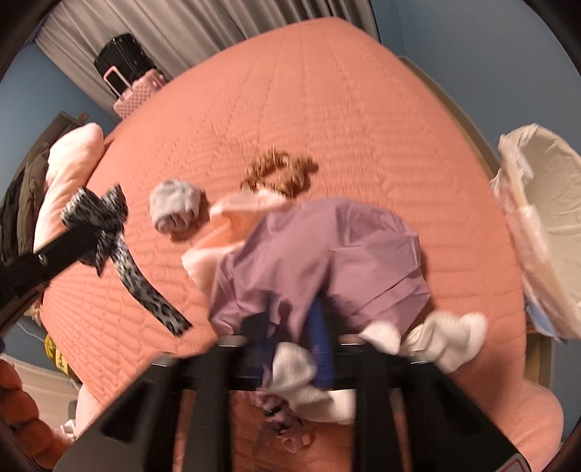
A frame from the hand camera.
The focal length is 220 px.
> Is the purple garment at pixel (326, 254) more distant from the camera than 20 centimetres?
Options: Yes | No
No
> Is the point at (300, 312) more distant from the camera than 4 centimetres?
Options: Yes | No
Yes
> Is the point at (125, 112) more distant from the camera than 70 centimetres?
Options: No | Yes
Yes
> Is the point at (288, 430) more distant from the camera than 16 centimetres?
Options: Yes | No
No
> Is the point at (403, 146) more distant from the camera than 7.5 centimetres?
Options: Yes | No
Yes
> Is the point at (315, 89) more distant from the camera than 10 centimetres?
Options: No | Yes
Yes
